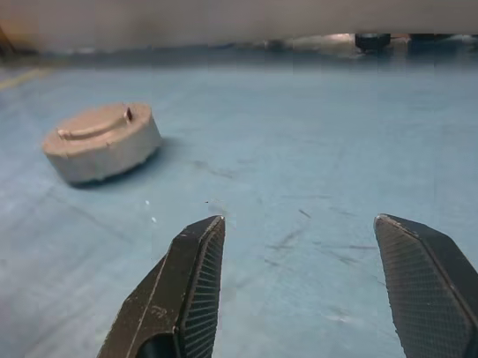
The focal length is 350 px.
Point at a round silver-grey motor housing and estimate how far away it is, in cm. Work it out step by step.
Pixel: (108, 139)
Endpoints: (50, 161), (154, 122)
Size in the image = √((154 - 50)² + (161 - 122)²) = 111 px
True size ≈ 8.6 cm
Depth = focal length · true size / size in the image = 350 · 8.6 / 111 = 27.1 cm
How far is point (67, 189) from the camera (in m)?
0.285
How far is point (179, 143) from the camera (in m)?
0.321
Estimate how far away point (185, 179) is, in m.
0.271
